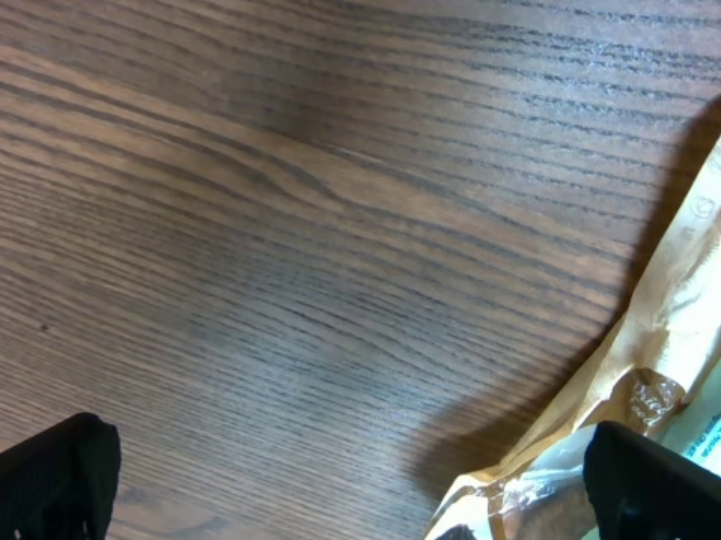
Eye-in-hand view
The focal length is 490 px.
(1) I'd like the distance from the camera to the spot at (250, 458). Tell me briefly.
Solution: I'd estimate 19 cm.
(2) Camera-to-spot at (407, 337) range? Tell me briefly.
Solution: Depth: 17 cm.
(3) Of the spot at (268, 257) and the spot at (694, 345), which is a longer way from the camera? Tell me briefly.
Solution: That's the spot at (268, 257).
(4) Report the depth value at the spot at (271, 89). Tell me briefly.
Solution: I'd say 14 cm.
(5) Camera-to-spot at (617, 251) range? Tell me briefly.
Solution: 15 cm from the camera.
(6) From the camera's point of view, is the spot at (714, 322) more than 33 cm away? (yes/no)
Solution: No
